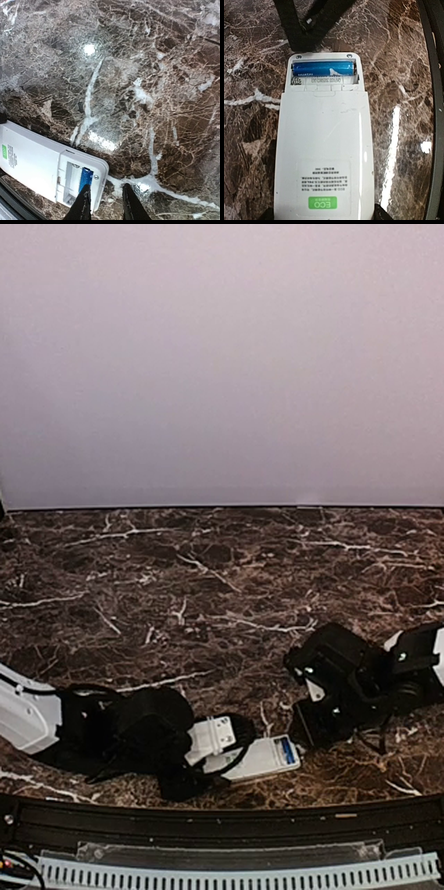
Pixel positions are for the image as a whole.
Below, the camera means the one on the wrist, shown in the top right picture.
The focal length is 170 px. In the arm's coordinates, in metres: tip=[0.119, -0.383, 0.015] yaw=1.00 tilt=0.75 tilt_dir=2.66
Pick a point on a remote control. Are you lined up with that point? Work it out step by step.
Remote control: pixel (323, 168)
Spot straight below the gripper: (323, 215)
Error right in the image ≈ 0.000 m
Error up in the image ≈ 0.027 m
Image right, in the arm's axes = (cos(yaw), sin(yaw)) = (cos(1.00), sin(1.00)) = (0.540, 0.841)
Image up, in the arm's axes = (-sin(yaw), cos(yaw)) = (-0.841, 0.540)
Move = error right × image right + error up × image up = 0.000 × (0.540, 0.841) + 0.027 × (-0.841, 0.540) = (-0.023, 0.015) m
Goal = tip + move = (0.119, -0.383) + (-0.023, 0.015) = (0.096, -0.368) m
Length of the move = √((-0.023)² + 0.015²) = 0.027 m
Lined up (within 0.02 m)? 0.027 ≥ 0.02, so no
